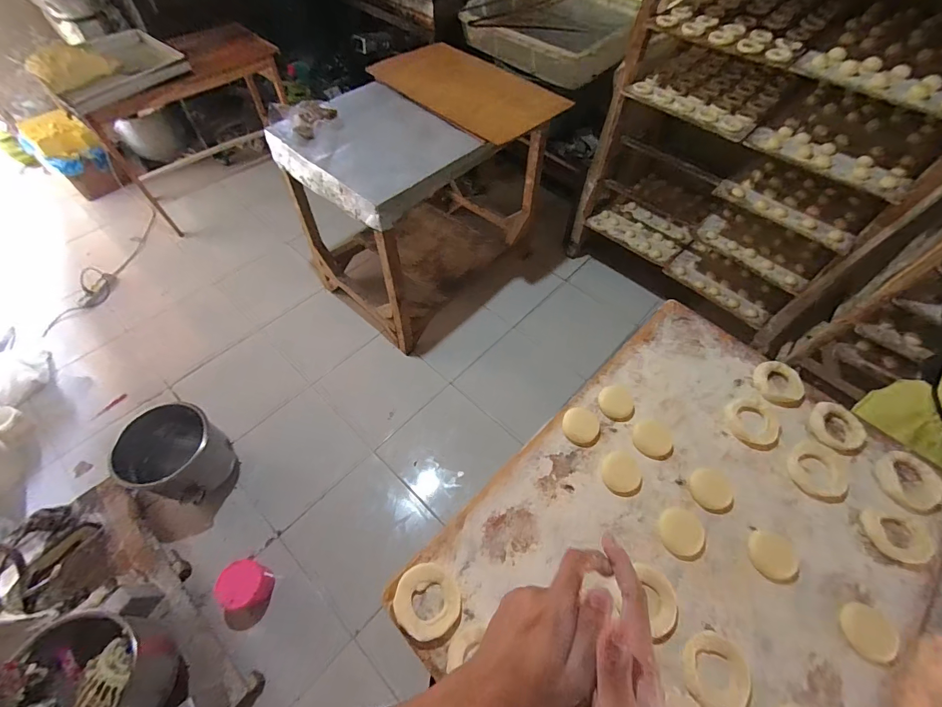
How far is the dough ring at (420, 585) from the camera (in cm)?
42.7
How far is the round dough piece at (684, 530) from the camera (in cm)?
47.0
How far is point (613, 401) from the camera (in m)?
0.55
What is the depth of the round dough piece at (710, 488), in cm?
49.9
